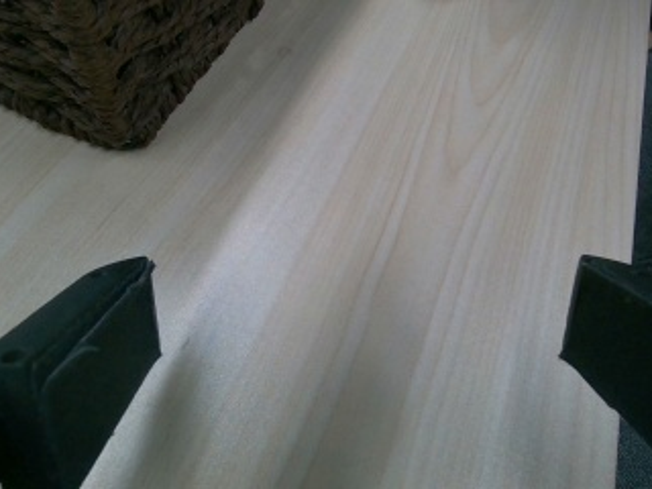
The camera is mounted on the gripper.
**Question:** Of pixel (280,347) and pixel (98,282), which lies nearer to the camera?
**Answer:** Going with pixel (98,282).

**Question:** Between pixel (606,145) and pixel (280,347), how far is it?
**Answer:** Just about 15.8 centimeters.

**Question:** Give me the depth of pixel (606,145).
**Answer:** Pixel (606,145) sits about 18.4 centimeters away.

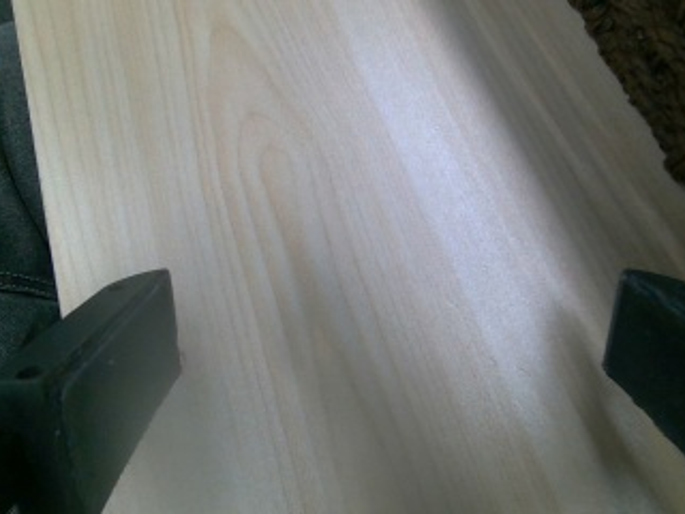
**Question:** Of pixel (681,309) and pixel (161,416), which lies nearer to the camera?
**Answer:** Going with pixel (681,309).

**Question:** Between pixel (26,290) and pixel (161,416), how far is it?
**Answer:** Just about 17.5 centimeters.

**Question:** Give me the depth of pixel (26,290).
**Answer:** Pixel (26,290) sits about 24.7 centimeters away.

